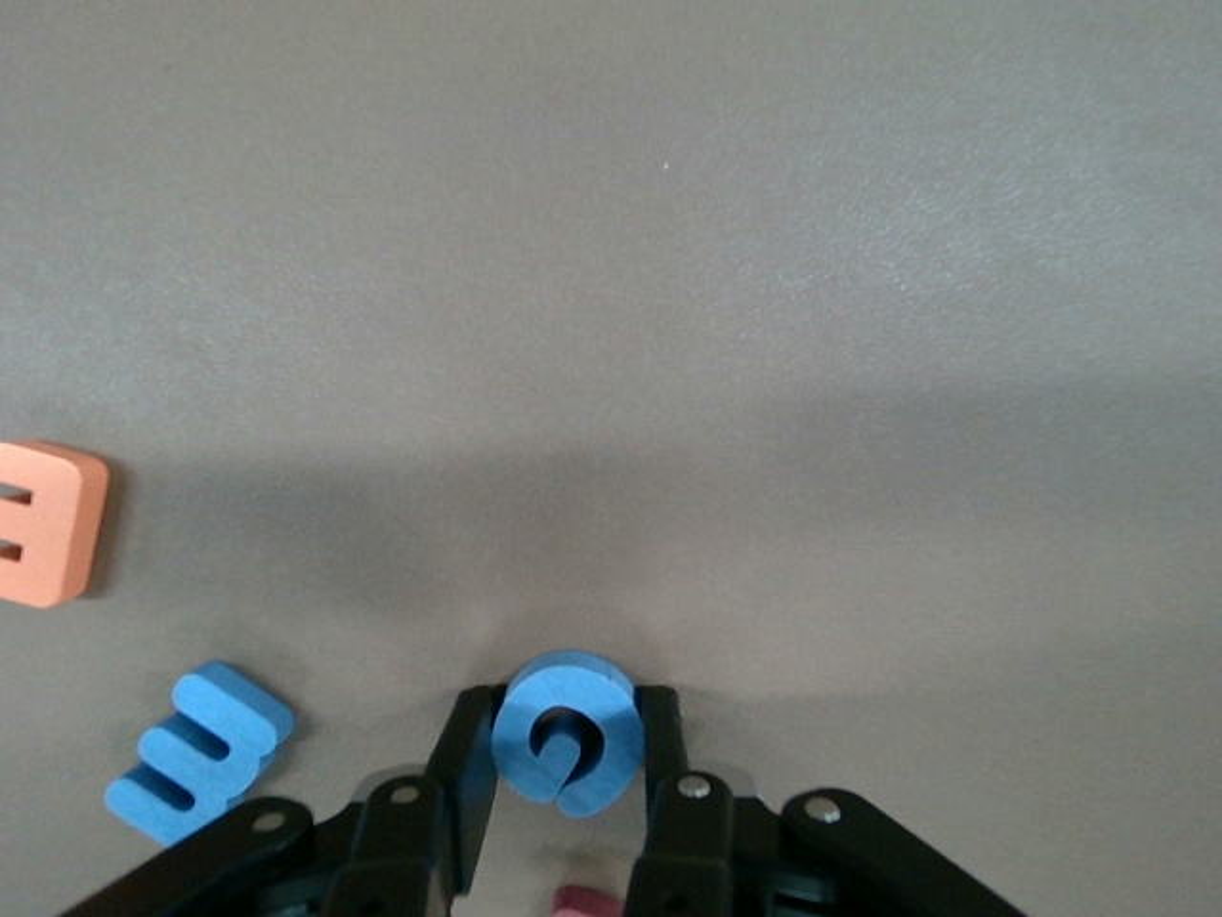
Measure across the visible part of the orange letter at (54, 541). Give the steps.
True size: about 3.2 cm
Endpoints: (54, 446), (54, 604)
Size in the image = 604 - 446 = 158 px
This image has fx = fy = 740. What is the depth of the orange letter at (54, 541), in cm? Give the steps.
Depth = focal length * true size / size in the image = 740 * 3.2 / 158 = 15.0 cm
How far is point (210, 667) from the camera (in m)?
0.154
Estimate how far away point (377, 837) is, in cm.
10.5
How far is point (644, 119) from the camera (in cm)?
14.4
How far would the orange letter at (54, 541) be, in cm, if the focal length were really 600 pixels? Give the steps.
Depth = focal length * true size / size in the image = 600 * 3.2 / 158 = 12.2 cm
